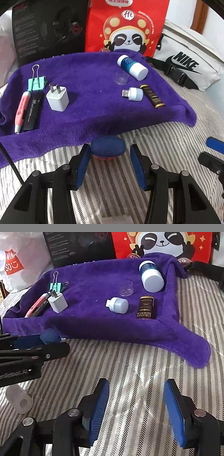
Question: What is the distance between the surface at (180, 381) and the small white cylinder at (21, 400), measured point to point?
Answer: 7.4 inches

Question: Check whether the distance from the camera to the surface at (121, 440) is below 2 inches. Return a boolean.
Answer: False

Question: How far from the surface at (66, 298) is the surface at (180, 284)?
Answer: 9.3 inches

Question: Camera distance of the surface at (112, 255)?
Answer: 14.2 inches

Question: Please compute the straight-line distance between the surface at (133, 407) and the surface at (121, 440).
Answer: 1.4 inches

Question: In this picture, how far from the camera is the small white cylinder at (21, 400)?
Answer: 6.4 inches

Question: For this image, determine the depth of the surface at (133, 407).
Answer: 5.9 inches

